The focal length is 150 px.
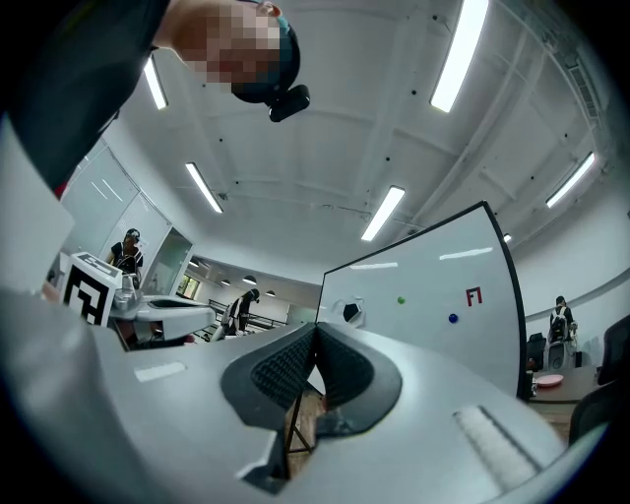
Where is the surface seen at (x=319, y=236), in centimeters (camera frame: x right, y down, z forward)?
(4.8, -33.2, 420.5)

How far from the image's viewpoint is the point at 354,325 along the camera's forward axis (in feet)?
2.470

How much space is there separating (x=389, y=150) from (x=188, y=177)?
4.292m

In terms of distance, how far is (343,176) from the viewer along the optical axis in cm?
263.6

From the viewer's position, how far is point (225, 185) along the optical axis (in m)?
3.248

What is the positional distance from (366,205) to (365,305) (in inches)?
104.61

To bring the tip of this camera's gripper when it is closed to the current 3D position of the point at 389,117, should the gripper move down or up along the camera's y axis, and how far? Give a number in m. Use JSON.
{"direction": "up", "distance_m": 1.834}

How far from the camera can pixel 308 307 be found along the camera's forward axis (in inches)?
196.51

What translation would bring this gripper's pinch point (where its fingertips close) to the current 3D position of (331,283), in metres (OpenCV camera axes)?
(0.115, 0.226, 1.064)

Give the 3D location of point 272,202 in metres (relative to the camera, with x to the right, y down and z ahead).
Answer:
(-1.119, -1.133, 3.469)

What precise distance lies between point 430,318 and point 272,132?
2.978 meters

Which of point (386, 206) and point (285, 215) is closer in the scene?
point (386, 206)

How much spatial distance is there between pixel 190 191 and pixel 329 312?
439.6cm

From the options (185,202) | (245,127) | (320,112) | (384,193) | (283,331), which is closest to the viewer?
(283,331)

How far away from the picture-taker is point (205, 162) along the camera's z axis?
2.631m

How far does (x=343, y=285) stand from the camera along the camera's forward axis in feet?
3.313

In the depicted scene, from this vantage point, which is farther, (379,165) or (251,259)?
(251,259)

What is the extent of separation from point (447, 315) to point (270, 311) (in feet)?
17.947

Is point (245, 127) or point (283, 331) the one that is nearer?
point (283, 331)

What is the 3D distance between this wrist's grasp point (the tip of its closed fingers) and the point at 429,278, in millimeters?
602

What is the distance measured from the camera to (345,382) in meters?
0.069

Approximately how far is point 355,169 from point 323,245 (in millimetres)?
2223

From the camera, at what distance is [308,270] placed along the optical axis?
3899mm

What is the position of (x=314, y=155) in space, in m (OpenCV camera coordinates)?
(-0.058, -1.649, 2.368)

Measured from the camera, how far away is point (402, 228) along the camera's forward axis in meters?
3.106

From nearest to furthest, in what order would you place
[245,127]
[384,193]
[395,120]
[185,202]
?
[395,120]
[245,127]
[384,193]
[185,202]

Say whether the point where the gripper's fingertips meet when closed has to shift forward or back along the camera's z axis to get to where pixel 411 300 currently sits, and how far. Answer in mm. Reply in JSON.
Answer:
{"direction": "forward", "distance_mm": 427}
